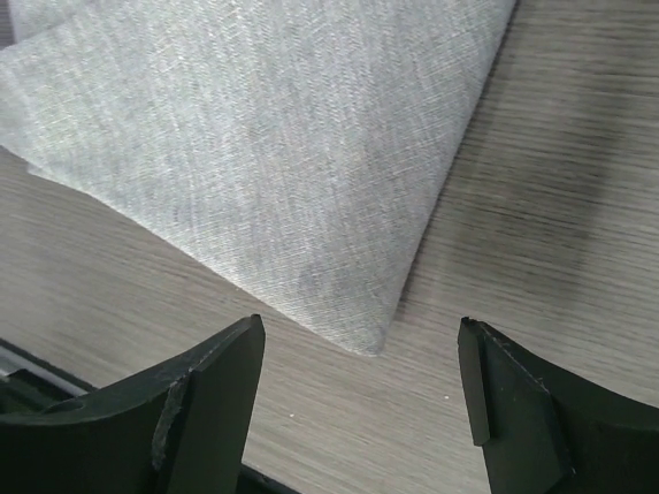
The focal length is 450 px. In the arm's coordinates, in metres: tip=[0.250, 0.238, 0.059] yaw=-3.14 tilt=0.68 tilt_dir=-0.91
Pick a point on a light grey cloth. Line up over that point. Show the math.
Light grey cloth: at (280, 137)
Going straight down, the gripper lands at: (402, 293)
Error right in the image ≈ -0.056 m
Error up in the image ≈ 0.058 m
Image right, in the arm's axes = (cos(yaw), sin(yaw)) = (cos(-3.14), sin(-3.14)) = (-1.000, -0.002)
Image up, in the arm's axes = (-sin(yaw), cos(yaw)) = (0.002, -1.000)
Move = error right × image right + error up × image up = -0.056 × (-1.000, -0.002) + 0.058 × (0.002, -1.000) = (0.056, -0.058) m
New position = tip + move = (0.250, 0.238) + (0.056, -0.058) = (0.306, 0.180) m
Distance to move = √(0.056² + (-0.058)²) = 0.081 m
Already lined up (within 0.02 m)? 0.081 ≥ 0.02, so no
